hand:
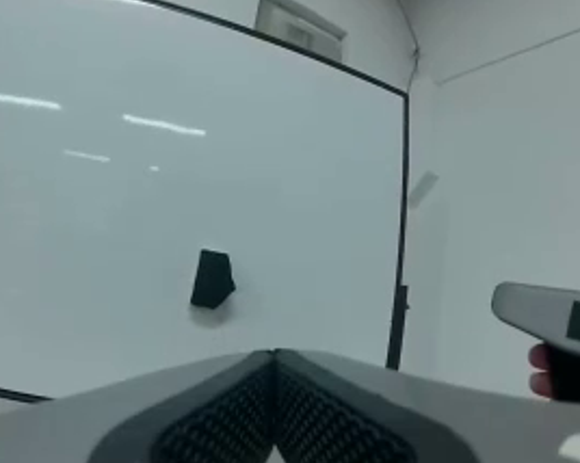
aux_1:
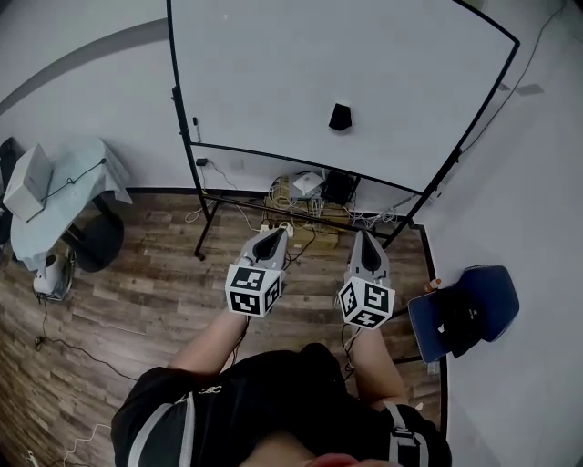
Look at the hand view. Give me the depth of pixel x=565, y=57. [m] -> The camera is 1.025 meters from pixel x=565, y=57.
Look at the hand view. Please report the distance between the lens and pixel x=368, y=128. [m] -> It's roughly 0.867 meters from the lens.
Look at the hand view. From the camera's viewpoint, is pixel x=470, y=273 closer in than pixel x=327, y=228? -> no
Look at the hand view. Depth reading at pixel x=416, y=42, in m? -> Around 1.612 meters.
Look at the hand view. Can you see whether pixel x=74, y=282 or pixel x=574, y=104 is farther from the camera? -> Pixel x=574, y=104, it's more distant.
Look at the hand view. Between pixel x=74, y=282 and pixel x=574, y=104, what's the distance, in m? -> Estimated: 1.708 meters.
